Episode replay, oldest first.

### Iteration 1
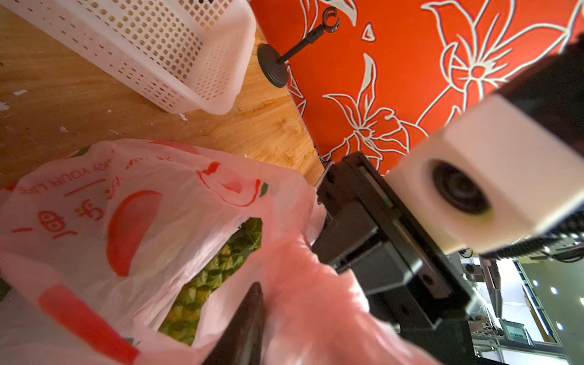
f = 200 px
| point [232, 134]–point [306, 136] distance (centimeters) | 29.7 |
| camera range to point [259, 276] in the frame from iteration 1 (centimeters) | 10.1 |

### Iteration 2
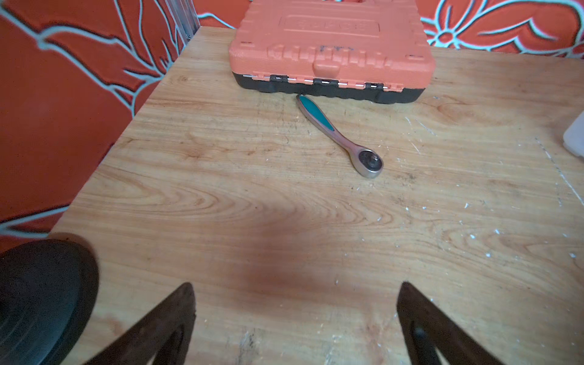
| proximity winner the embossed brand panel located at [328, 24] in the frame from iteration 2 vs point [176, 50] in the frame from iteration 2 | embossed brand panel located at [328, 24] in the frame from iteration 2 |
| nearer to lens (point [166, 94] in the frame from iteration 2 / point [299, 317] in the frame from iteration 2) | point [299, 317] in the frame from iteration 2 |
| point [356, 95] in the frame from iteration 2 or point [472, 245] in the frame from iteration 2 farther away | point [356, 95] in the frame from iteration 2 |
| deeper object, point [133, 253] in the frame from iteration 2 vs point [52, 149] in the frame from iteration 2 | point [52, 149] in the frame from iteration 2 |
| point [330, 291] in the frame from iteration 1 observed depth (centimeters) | 7.9 |
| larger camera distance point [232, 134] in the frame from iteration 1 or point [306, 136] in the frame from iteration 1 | point [306, 136] in the frame from iteration 1 |
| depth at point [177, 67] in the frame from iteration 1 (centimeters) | 34.7 |
